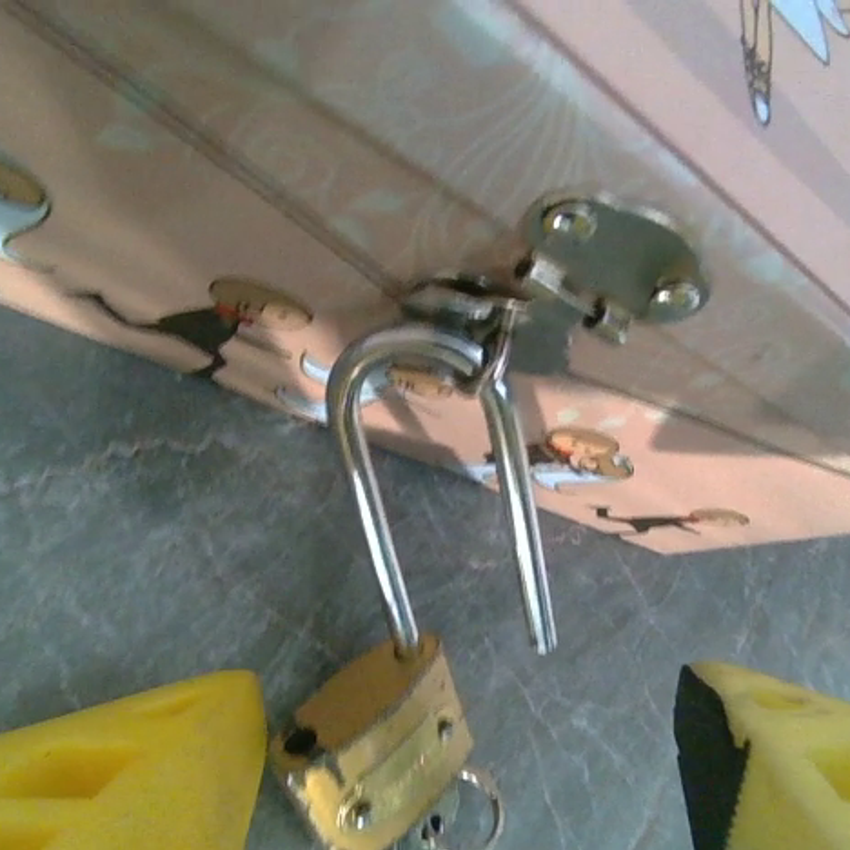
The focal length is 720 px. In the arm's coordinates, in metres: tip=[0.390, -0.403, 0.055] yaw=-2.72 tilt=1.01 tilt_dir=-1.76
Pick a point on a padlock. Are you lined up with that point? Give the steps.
Padlock: pixel (378, 749)
Where the gripper would land if lowered straight down: (388, 698)
Error right in the picture ≈ -0.001 m
Error up in the picture ≈ -0.007 m
Picture right, in the arm's axes = (cos(yaw), sin(yaw)) = (cos(-2.72), sin(-2.72)) = (-0.912, -0.409)
Picture up, in the arm's axes = (-sin(yaw), cos(yaw)) = (0.409, -0.912)
Move = error right × picture right + error up × picture up = -0.001 × (-0.912, -0.409) + (-0.007) × (0.409, -0.912) = (-0.002, 0.007) m
New position = tip + move = (0.390, -0.403) + (-0.002, 0.007) = (0.388, -0.396) m
Distance to move = √((-0.002)² + 0.007²) = 0.007 m
Lined up (within 0.02 m)? 0.007 < 0.02, so yes
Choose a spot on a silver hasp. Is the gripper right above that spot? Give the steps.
Silver hasp: pixel (612, 264)
Where the gripper would land if lowered straight down: (388, 698)
Error right in the picture ≈ -0.013 m, after correcting for the viewing angle (in raw pixels, the point is right of the landing spot)
Error up in the picture ≈ 0.043 m
Picture right, in the arm's axes = (cos(yaw), sin(yaw)) = (cos(-2.72), sin(-2.72)) = (-0.912, -0.409)
Picture up, in the arm's axes = (-sin(yaw), cos(yaw)) = (0.409, -0.912)
Move = error right × picture right + error up × picture up = -0.013 × (-0.912, -0.409) + 0.043 × (0.409, -0.912) = (0.029, -0.034) m
New position = tip + move = (0.390, -0.403) + (0.029, -0.034) = (0.419, -0.437) m
Distance to move = √(0.029² + (-0.034)²) = 0.045 m
Lined up (within 0.02 m)? 0.045 ≥ 0.02, so no
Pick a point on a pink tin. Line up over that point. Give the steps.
Pink tin: pixel (215, 164)
Where the gripper would land if lowered straight down: (388, 698)
Error right in the picture ≈ -0.047 m
Error up in the picture ≈ 0.050 m
Picture right, in the arm's axes = (cos(yaw), sin(yaw)) = (cos(-2.72), sin(-2.72)) = (-0.912, -0.409)
Picture up, in the arm's axes = (-sin(yaw), cos(yaw)) = (0.409, -0.912)
Move = error right × picture right + error up × picture up = -0.047 × (-0.912, -0.409) + 0.050 × (0.409, -0.912) = (0.063, -0.026) m
New position = tip + move = (0.390, -0.403) + (0.063, -0.026) = (0.453, -0.429) m
Distance to move = √(0.063² + (-0.026)²) = 0.068 m
Lined up before the move (within 0.02 m)? 0.068 ≥ 0.02, so no
